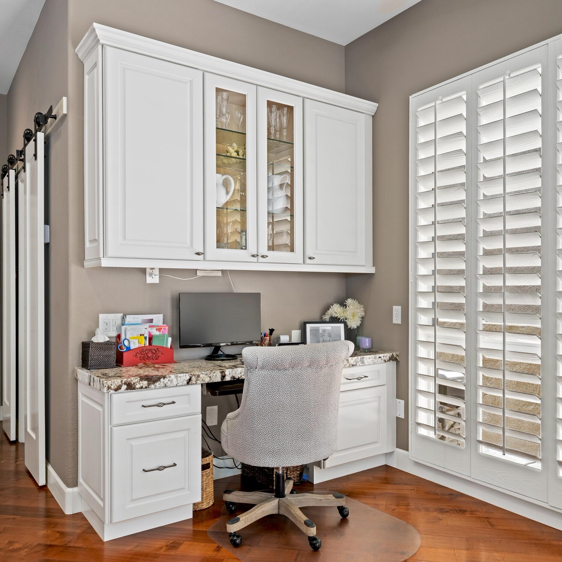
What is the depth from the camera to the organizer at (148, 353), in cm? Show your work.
Edge pixels: (116, 351), (174, 362)
Actual size across the view ~ 33.9 cm
Apparent size = sqrt((174 - 116)**2 + (362 - 351)**2) = 59 px
Focal length ~ 520 px
Depth = focal length * actual size / apparent size = 520 * 33.9 / 59 = 298.8 cm
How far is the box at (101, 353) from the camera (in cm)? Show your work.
Edge pixels: (81, 355), (116, 355)
Actual size across the view ~ 19.0 cm
Apparent size = 116 - 81 = 35 px
Depth = focal length * actual size / apparent size = 520 * 19.0 / 35 = 282.3 cm
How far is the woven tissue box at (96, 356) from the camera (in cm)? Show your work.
Edge pixels: (81, 354), (116, 354)
Actual size across the view ~ 19.0 cm
Apparent size = 116 - 81 = 35 px
Depth = focal length * actual size / apparent size = 520 * 19.0 / 35 = 282.3 cm
